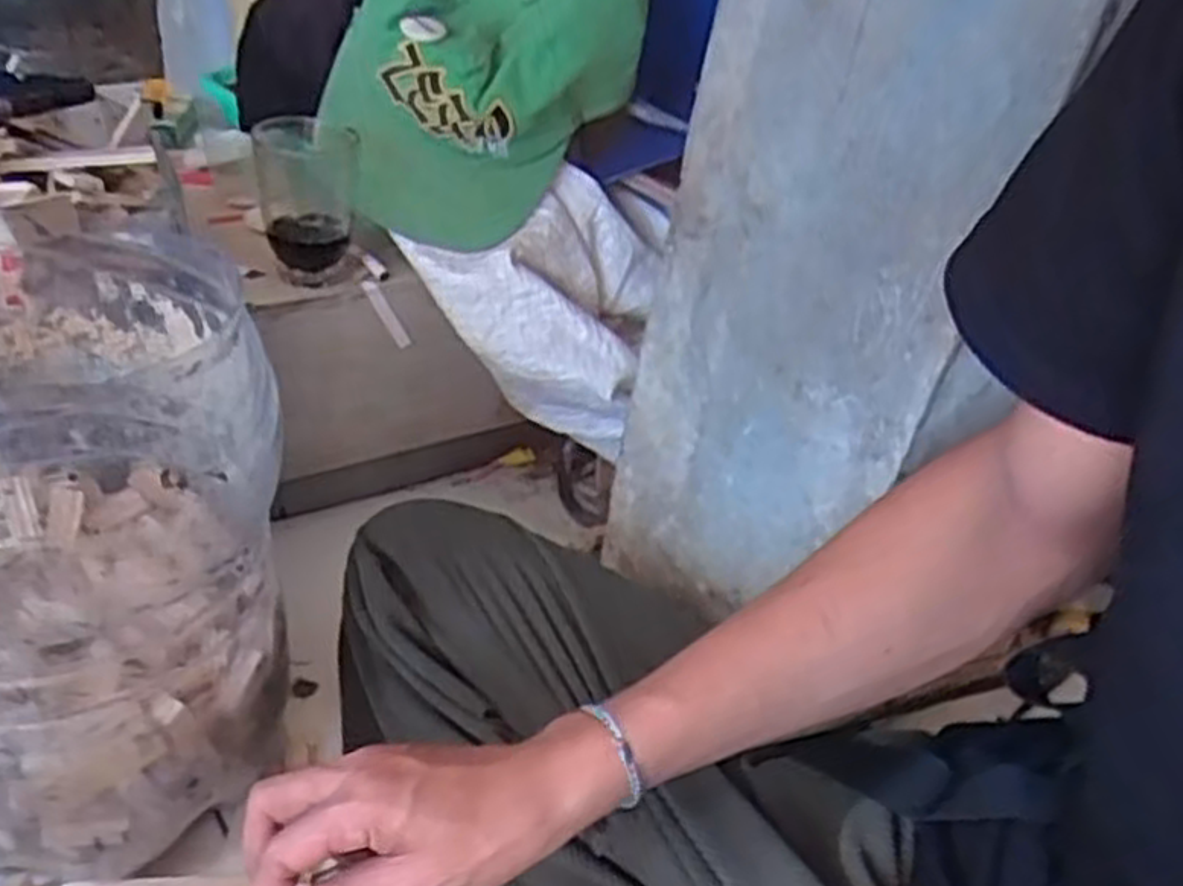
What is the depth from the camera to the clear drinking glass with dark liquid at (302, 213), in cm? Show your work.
Edges: (295, 118), (321, 286)
True size parallel to the image plane ≈ 12.0 cm
Apparent size = √((321 − 295)² + (286 − 118)²) = 170 px
Focal length ≈ 1020 px
Depth = focal length × true size / apparent size = 1020 × 12.0 / 170 = 72.0 cm
